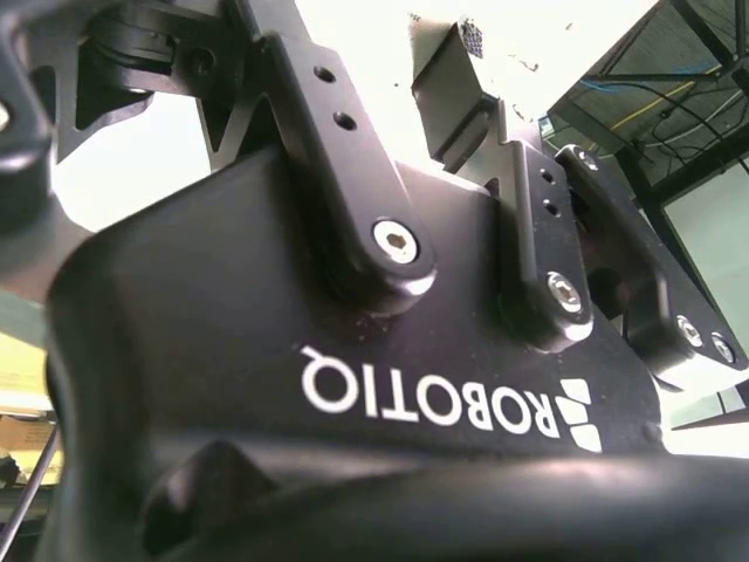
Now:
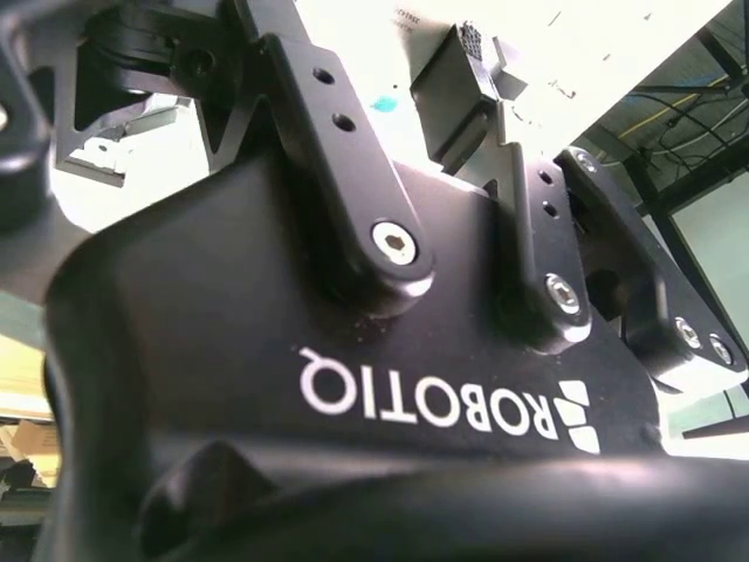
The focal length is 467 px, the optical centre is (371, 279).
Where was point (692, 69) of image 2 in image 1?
[684, 59]
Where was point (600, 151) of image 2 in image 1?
[593, 143]
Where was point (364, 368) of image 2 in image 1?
moved
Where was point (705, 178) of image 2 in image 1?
[698, 170]
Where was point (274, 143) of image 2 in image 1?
on the gripper
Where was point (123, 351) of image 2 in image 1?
on the gripper
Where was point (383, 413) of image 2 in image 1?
moved
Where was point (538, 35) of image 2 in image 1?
out of view
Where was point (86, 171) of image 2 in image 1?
out of view
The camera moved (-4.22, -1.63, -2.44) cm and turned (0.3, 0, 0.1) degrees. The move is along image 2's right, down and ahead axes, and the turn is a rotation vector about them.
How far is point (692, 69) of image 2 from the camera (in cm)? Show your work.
In image 1: (684, 59)
Lens distortion: small
Without the rotation = (684, 59) rotated by (-0.3, 0, -0.1) degrees = (683, 61)
Shift in x = 683 - 692 = -9 px, too small to triangulate
Depth by eye ≈ 134.2 cm
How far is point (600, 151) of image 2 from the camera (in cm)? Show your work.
In image 1: (593, 143)
Lens distortion: small
Without the rotation = (593, 143) rotated by (-0.3, 0, -0.1) degrees = (592, 145)
Shift in x = 592 - 600 = -8 px, too small to triangulate
Depth by eye ≈ 163.3 cm
